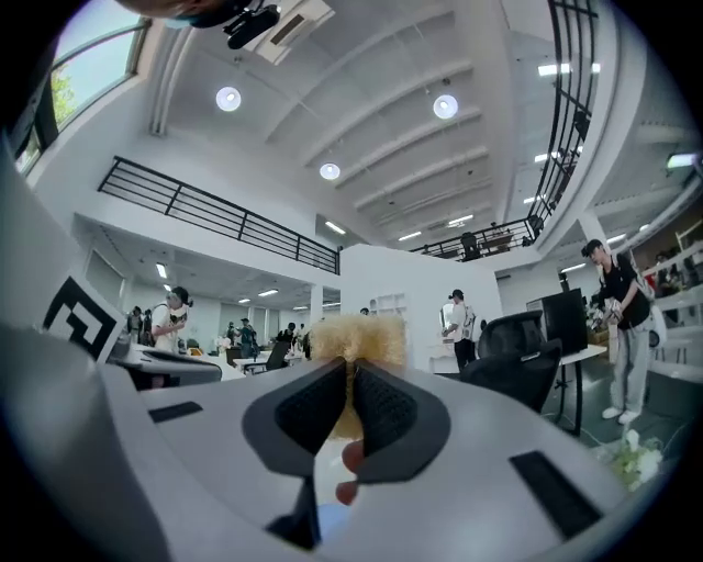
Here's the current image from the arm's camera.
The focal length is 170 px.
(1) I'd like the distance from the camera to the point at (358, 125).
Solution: 338.4 cm
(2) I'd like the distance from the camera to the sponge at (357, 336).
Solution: 10.5 cm
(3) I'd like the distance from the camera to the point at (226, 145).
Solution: 271.5 cm
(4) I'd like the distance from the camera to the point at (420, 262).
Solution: 355.4 cm
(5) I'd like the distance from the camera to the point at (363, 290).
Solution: 414.1 cm
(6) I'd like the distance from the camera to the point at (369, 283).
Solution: 409.3 cm
